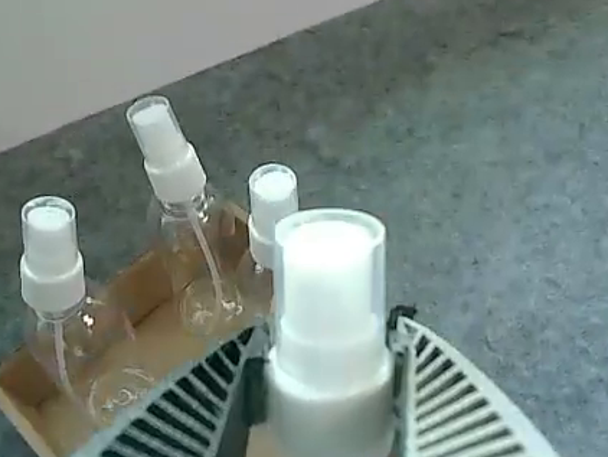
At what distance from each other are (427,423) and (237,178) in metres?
0.345

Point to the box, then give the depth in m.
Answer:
[22, 398], 0.321 m

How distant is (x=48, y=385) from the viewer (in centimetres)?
33.0

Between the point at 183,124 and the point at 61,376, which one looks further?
the point at 183,124

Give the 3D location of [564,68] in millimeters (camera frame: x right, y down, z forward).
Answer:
(193, -119, 490)

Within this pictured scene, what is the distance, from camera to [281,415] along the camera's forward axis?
121 millimetres

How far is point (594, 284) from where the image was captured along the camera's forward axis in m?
0.370

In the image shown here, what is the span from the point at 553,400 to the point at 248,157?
241 millimetres

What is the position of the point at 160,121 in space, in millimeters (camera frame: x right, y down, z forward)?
(-57, -42, 258)

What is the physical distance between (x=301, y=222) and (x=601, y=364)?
0.907 ft

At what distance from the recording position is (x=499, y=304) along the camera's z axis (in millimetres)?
363

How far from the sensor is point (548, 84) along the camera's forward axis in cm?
47.9

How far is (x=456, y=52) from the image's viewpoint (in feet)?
1.665

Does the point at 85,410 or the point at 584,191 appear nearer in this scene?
the point at 85,410

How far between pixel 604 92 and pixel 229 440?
44.9 centimetres

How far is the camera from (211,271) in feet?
1.051

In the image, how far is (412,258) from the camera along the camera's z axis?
385 millimetres
